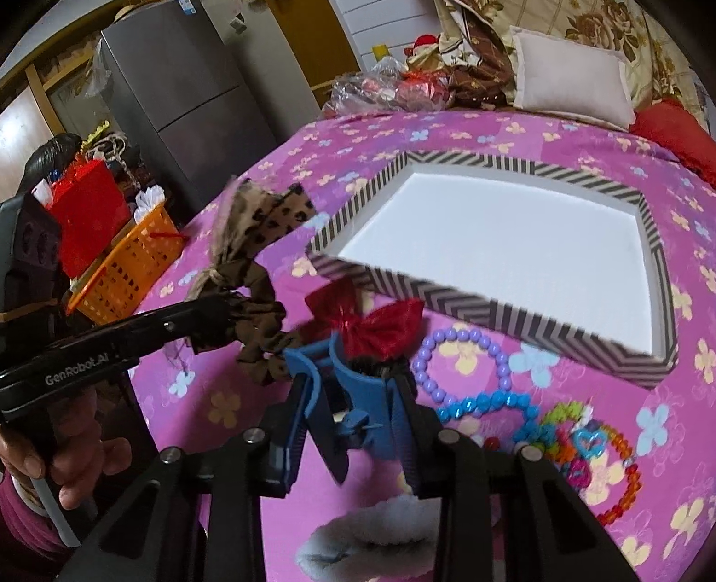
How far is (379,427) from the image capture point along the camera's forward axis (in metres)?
0.122

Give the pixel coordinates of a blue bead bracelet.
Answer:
(493, 401)

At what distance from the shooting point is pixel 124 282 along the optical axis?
415mm

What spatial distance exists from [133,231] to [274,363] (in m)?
0.482

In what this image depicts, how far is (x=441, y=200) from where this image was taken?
0.317m

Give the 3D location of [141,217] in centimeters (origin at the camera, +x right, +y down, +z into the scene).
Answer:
(-42.1, -15.4, 42.2)

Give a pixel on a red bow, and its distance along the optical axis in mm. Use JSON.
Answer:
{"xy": [373, 325], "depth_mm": 199}

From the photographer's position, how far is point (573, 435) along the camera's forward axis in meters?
0.110

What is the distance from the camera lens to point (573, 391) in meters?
0.138

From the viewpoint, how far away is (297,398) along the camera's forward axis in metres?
0.095

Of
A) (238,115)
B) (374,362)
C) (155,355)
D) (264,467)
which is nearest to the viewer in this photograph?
(264,467)

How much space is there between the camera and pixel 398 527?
91 millimetres

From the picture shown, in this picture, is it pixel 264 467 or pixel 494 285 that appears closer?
pixel 264 467

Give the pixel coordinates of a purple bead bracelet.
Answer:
(464, 334)

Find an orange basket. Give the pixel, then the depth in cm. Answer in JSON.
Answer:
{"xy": [124, 271], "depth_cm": 41.1}

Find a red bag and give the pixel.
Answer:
(87,215)

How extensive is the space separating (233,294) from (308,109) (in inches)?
64.73

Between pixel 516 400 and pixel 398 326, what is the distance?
0.095m

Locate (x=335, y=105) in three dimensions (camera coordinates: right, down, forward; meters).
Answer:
(-0.066, -0.608, 0.777)

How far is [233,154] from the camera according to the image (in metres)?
1.177

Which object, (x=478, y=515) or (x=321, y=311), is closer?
(x=478, y=515)

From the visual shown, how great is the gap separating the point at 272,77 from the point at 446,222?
1675mm
